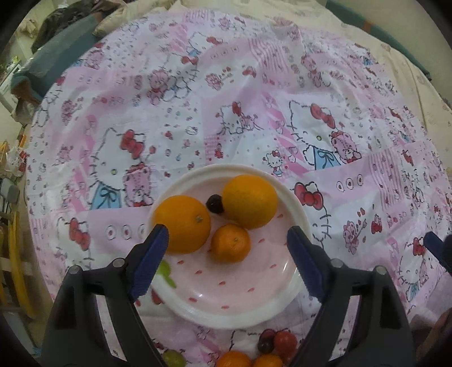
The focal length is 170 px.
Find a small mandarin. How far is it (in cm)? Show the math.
Location: (231, 243)
Opposite edges: (210, 241), (250, 245)
Span in pixels = √((250 − 210)² + (245 − 241)²) = 40 px
Actual span ≈ 4.4 cm
Depth = focal length × actual span / span in pixels = 170 × 4.4 / 40 = 18.7 cm
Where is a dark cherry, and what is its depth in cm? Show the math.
Location: (215, 204)
Opposite edges: (212, 194), (215, 213)
Span in pixels = √((215 − 212)² + (213 − 194)²) = 19 px
Actual span ≈ 2.3 cm
Depth = focal length × actual span / span in pixels = 170 × 2.3 / 19 = 20.6 cm
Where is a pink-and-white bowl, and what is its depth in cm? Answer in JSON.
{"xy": [254, 277], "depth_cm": 18.6}
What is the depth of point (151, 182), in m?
0.214
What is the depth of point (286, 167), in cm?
23.4
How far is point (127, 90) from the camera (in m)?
0.243
